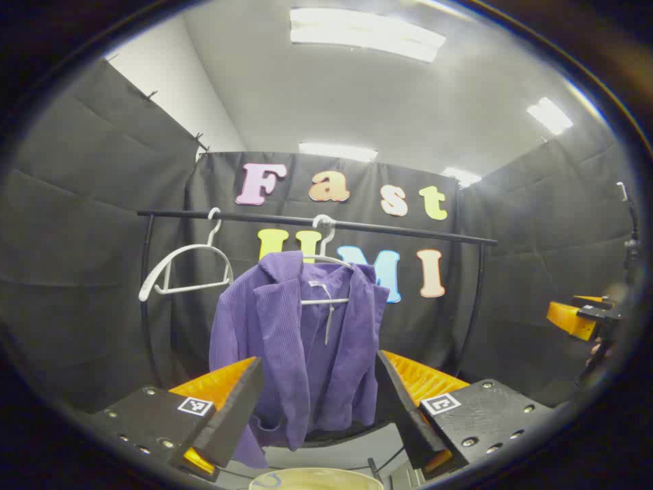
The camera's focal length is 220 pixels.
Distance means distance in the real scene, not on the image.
The distance of pixel column 206, row 116 from pixel column 422, row 248 is about 2257 mm.
The distance of the black rail at pixel column 313, row 223 from the purple ribbed jacket at pixel column 300, row 339 is about 271 mm.
The distance of pixel column 343, row 284 from pixel column 286, row 159 is about 1181 mm.
The distance of pixel column 281, row 384 from pixel column 450, row 383 is about 308 mm.
The estimated depth of pixel column 343, row 284 from the camera is 507 mm.
In this image, the depth of pixel column 446, row 169 is roughly 2862 mm.
